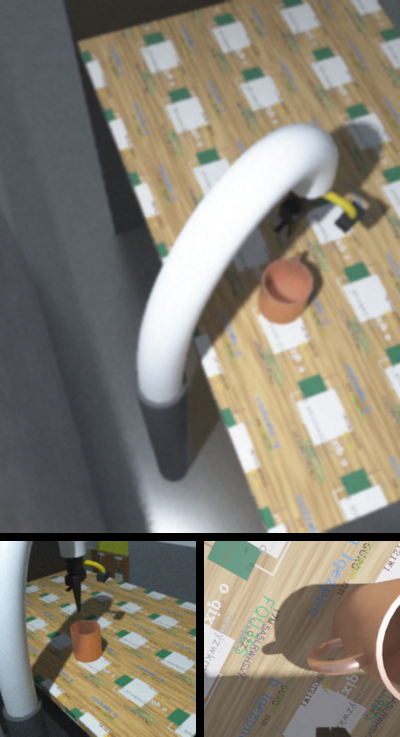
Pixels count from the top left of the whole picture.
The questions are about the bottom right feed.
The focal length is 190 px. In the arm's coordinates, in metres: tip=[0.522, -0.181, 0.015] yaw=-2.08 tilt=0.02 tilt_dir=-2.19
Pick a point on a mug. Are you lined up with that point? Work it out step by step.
Mug: pixel (366, 635)
Going straight down, the gripper lands at: (305, 668)
Offset right in the picture ≈ 0.027 m
Offset up in the picture ≈ 0.052 m
Picture right, in the arm's axes = (cos(yaw), sin(yaw)) = (cos(-2.08), sin(-2.08)) = (-0.487, -0.873)
Picture up, in the arm's axes = (-sin(yaw), cos(yaw)) = (0.873, -0.487)
Move = offset right · picture right + offset up · picture up = 0.027 · (-0.487, -0.873) + 0.052 · (0.873, -0.487) = (0.032, -0.049) m
Target = tip + move = (0.522, -0.181) + (0.032, -0.049) = (0.554, -0.230) m
Length of the move = √(0.032² + (-0.049)²) = 0.059 m
Lined up (within 0.02 m)? 0.059 ≥ 0.02, so no
